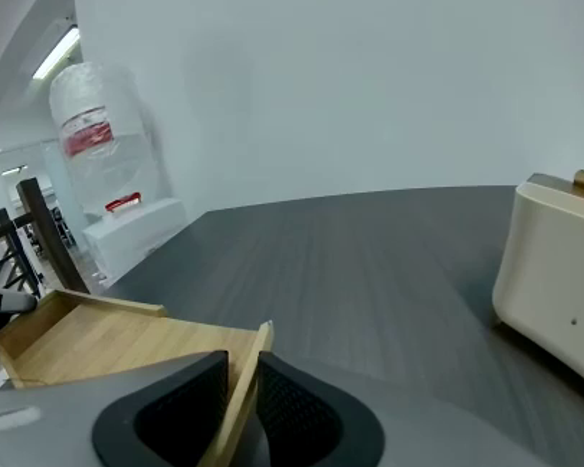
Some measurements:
So how far away from us is the surface at (128, 342) in this picture, in millimeters? Reply in plain English.
Answer:
The distance between the camera and the surface at (128, 342) comes out to 118 millimetres.
So how far away from us is the surface at (423, 111) in this picture, in millimeters? Reply in plain English.
Answer:
The distance between the camera and the surface at (423, 111) comes out to 493 millimetres.
So how far away from us is the surface at (110, 259) in this picture, in millimeters? Reply in plain English.
Answer:
The distance between the camera and the surface at (110, 259) comes out to 410 millimetres.
So how far away from us is the surface at (294, 190) in this picture, in millimeters? Reply in plain English.
Answer:
The distance between the camera and the surface at (294, 190) comes out to 630 millimetres.
So how far away from us is the surface at (131, 359) in this picture, in millimeters? Reply in plain English.
Answer:
The distance between the camera and the surface at (131, 359) comes out to 109 millimetres.
So how far away from us is the surface at (261, 342) in this picture, in millimeters? Reply in plain English.
Answer:
The distance between the camera and the surface at (261, 342) comes out to 112 millimetres.
